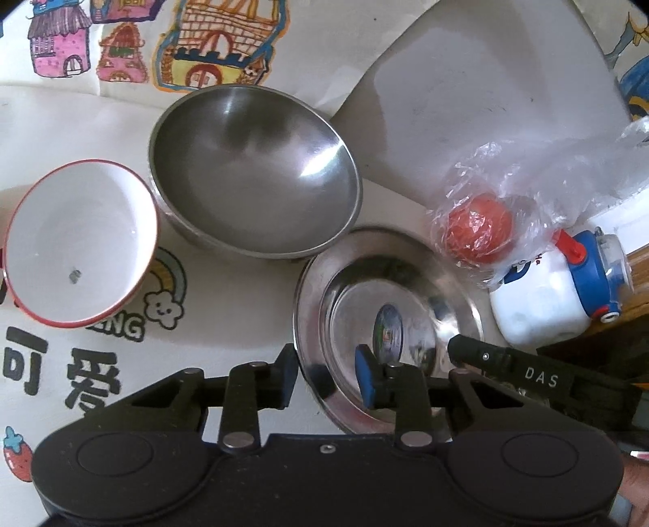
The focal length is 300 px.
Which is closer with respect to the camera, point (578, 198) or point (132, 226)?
point (132, 226)

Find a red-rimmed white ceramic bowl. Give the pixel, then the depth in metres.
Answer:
(77, 238), 0.131 metres

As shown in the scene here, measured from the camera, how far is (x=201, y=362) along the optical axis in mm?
150

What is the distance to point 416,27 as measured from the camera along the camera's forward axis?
13.5cm

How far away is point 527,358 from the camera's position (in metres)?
0.13

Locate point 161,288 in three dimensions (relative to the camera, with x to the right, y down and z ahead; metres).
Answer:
(-0.093, 0.005, 0.152)

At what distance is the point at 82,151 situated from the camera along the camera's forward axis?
0.472 ft

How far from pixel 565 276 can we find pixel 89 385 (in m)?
0.36

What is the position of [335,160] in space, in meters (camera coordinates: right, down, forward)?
(0.005, -0.077, 0.185)

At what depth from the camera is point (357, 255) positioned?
0.20 meters

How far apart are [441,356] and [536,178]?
6.98 inches

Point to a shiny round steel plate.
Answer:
(454,283)

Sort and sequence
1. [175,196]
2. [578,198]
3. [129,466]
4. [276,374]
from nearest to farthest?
[129,466] → [276,374] → [175,196] → [578,198]

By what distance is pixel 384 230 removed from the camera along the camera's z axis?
21.3 centimetres

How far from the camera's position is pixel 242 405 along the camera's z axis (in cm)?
7.4

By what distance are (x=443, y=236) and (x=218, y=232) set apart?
0.20 meters

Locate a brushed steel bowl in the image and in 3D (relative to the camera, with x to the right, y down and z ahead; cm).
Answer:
(251, 170), at (-4.6, -6.7, 17.2)

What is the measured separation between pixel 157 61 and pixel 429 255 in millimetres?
253

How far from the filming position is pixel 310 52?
0.16 m

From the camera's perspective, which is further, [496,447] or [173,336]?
[173,336]
